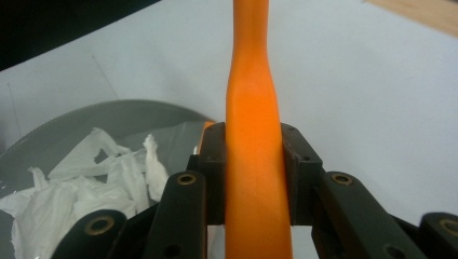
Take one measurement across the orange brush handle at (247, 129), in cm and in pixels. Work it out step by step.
Physical size ≈ 2.1 cm
Opposite edges: (226, 130), (280, 128)
Size in pixels = √((280 - 226)² + (130 - 128)²) = 54 px
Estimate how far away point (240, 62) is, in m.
0.108
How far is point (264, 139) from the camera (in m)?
0.089
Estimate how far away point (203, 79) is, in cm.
23.4
